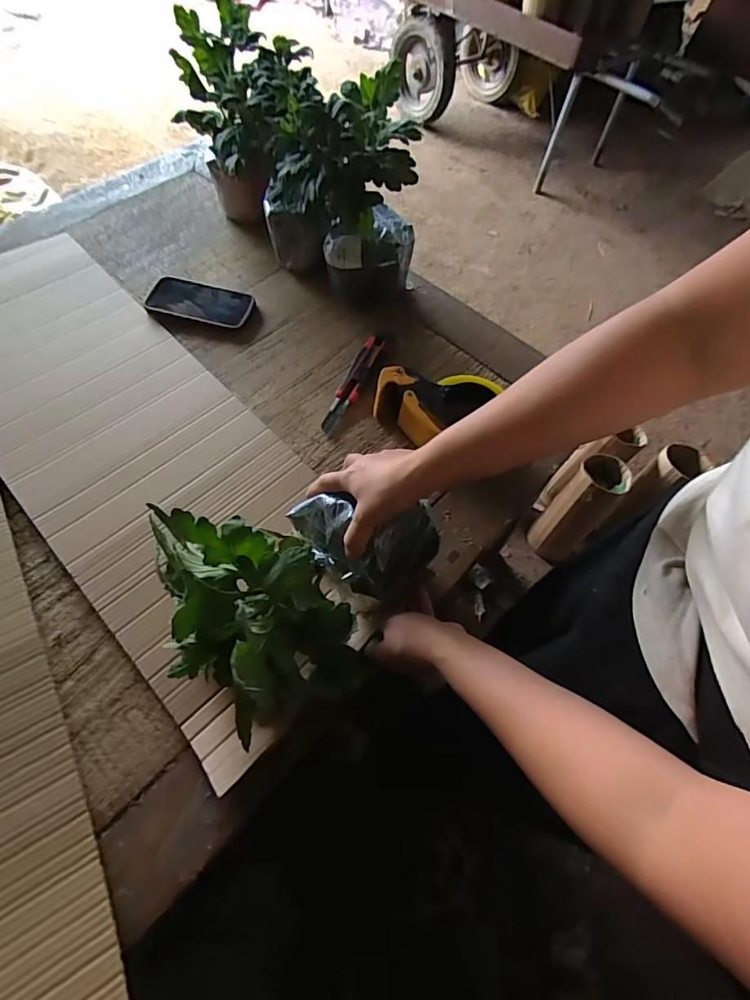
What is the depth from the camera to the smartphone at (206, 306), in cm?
73.1
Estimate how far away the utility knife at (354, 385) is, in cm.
65.6
